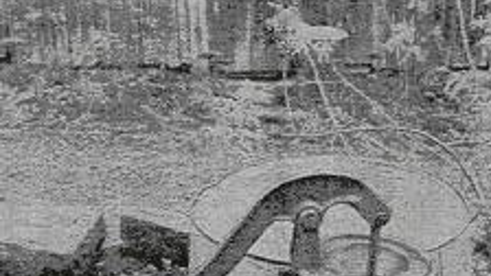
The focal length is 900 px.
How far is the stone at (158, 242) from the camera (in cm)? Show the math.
Edges: (119, 238), (189, 238)
True size ≈ 33.3 cm
Apparent size = 189 - 119 = 70 px
Distance from the camera = focal length * true size / apparent size = 900 * 33.3 / 70 = 428.1 cm
